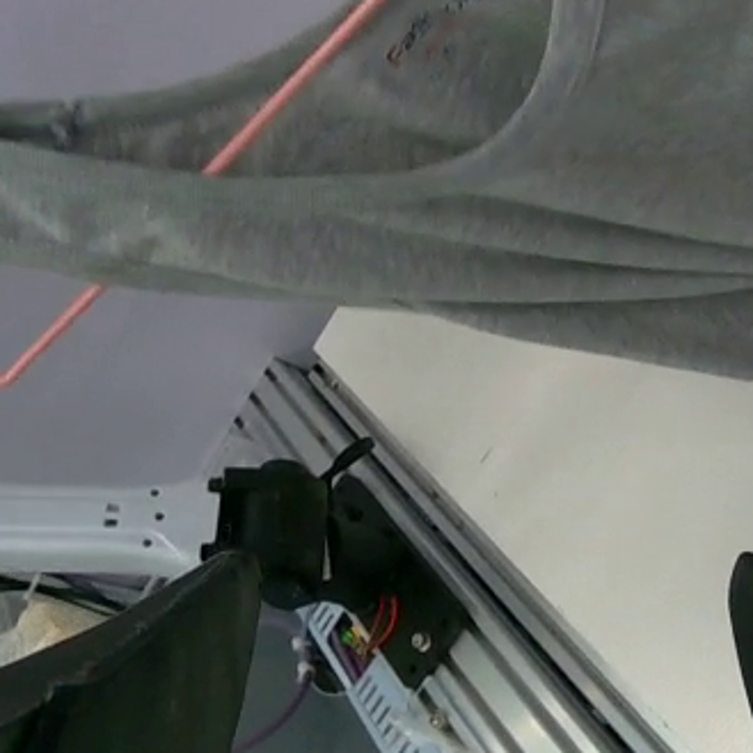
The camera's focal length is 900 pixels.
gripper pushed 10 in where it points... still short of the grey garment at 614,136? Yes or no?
no
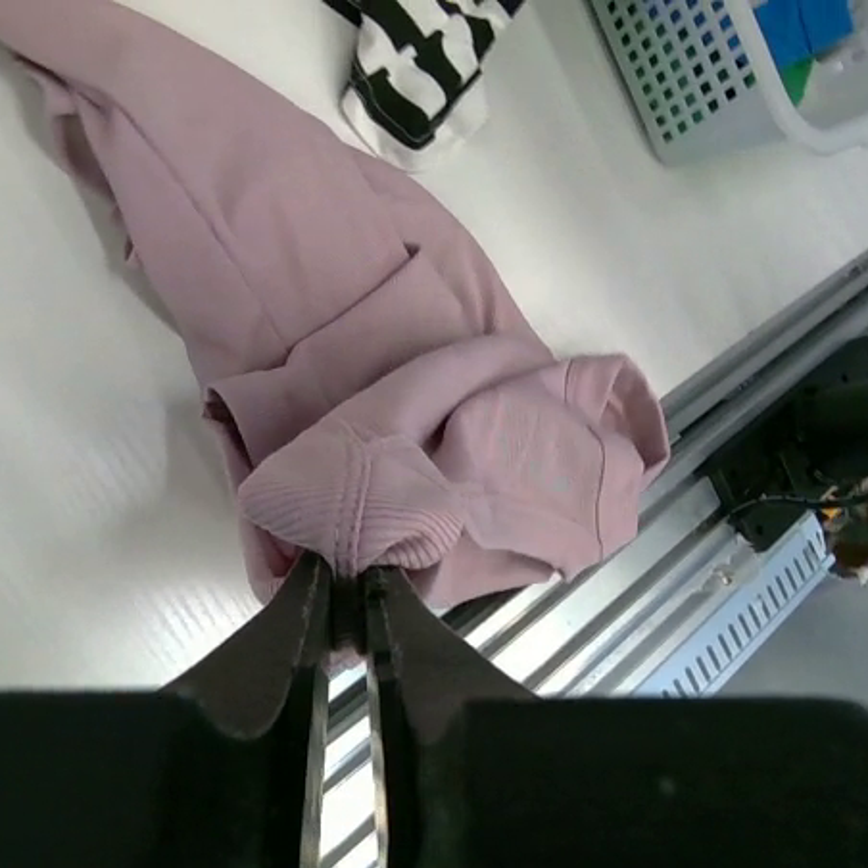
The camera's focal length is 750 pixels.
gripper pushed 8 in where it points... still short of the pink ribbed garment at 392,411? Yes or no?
no
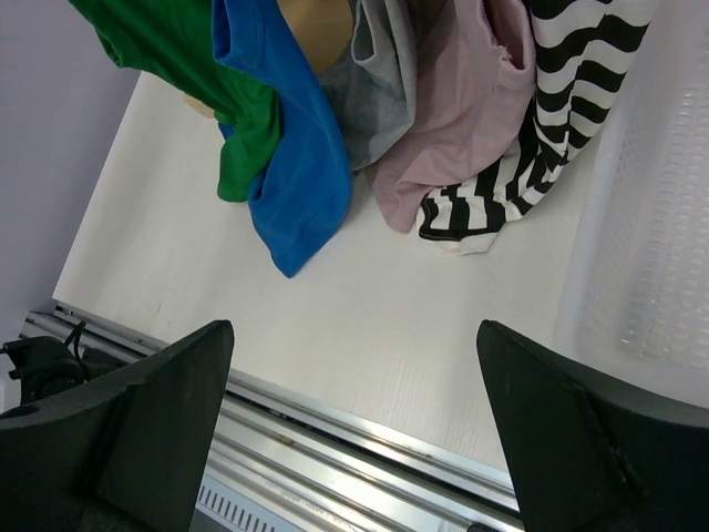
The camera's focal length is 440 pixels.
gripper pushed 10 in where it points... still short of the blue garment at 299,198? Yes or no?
yes
